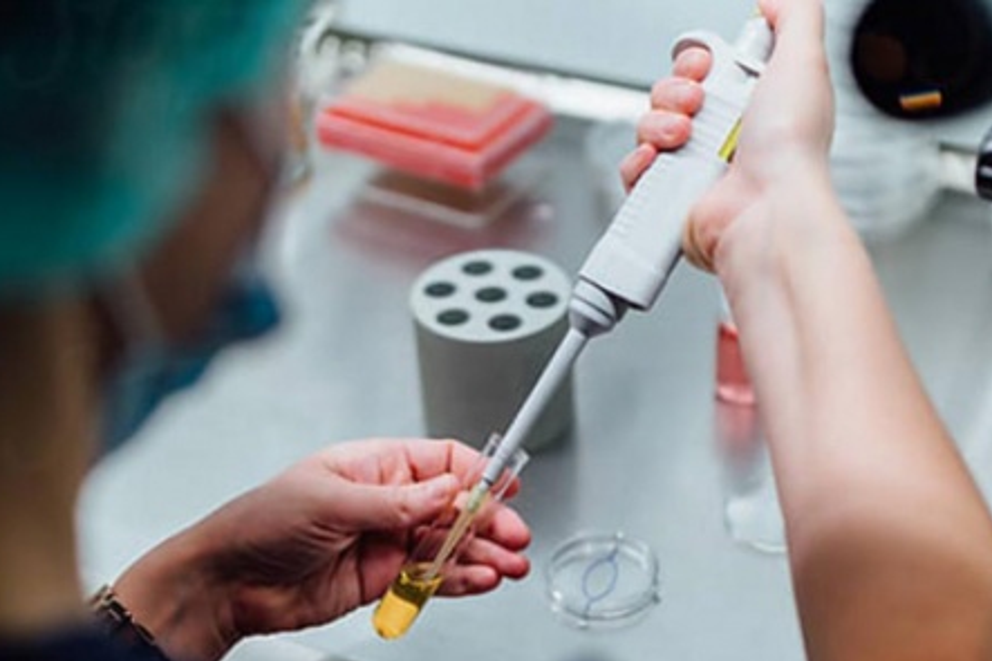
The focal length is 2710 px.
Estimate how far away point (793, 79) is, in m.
1.104
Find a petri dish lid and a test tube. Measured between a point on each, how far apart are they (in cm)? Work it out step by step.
Petri dish lid: pixel (603, 579), depth ≈ 129.8 cm
Test tube: pixel (444, 545), depth ≈ 122.2 cm
Difference across the image ≈ 7.4 cm
Depth difference = 129.8 − 122.2 = 7.6 cm
Straight-line distance = √(difference across the image² + depth difference²) = √(7.4² + 7.6²) = 10.6 cm
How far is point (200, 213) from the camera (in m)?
0.824
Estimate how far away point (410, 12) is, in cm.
157.8
